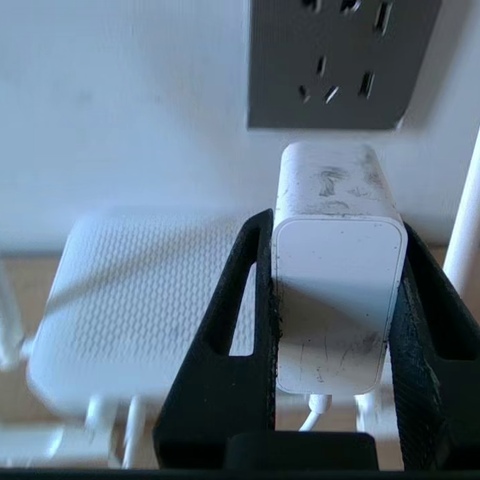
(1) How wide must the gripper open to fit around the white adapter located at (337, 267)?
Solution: around 3.0 cm
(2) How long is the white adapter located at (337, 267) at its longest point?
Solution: around 7.0 cm
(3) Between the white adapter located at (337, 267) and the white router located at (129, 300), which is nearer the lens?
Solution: the white adapter
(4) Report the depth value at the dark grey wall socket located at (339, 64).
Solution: around 22.3 cm
